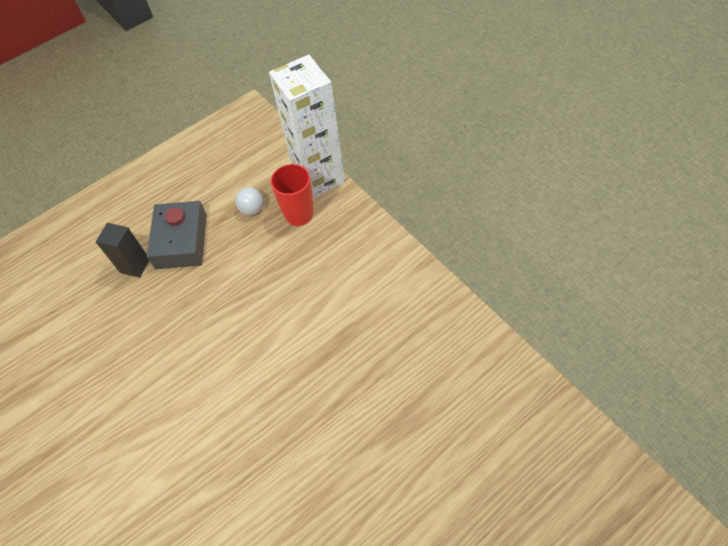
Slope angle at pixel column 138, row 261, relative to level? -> 90 degrees.
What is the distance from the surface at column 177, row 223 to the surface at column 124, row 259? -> 3.4 inches.
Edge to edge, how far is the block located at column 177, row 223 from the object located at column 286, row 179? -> 4.5 inches.
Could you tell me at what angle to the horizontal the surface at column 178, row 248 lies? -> 1 degree.
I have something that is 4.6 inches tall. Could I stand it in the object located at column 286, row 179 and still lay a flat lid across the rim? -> Nope.
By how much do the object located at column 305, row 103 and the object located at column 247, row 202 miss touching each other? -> 2.5 inches.
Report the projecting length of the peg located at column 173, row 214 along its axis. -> 0.4 inches.
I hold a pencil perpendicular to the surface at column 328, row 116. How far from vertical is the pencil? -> 90 degrees.
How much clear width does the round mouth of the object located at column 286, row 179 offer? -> 2.0 inches.
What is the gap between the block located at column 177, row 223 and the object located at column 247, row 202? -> 1.9 inches.
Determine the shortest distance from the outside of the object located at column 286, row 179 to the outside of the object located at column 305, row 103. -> 0.2 inches.
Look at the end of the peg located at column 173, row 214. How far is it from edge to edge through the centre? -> 1.0 inches.
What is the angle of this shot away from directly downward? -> 31 degrees.
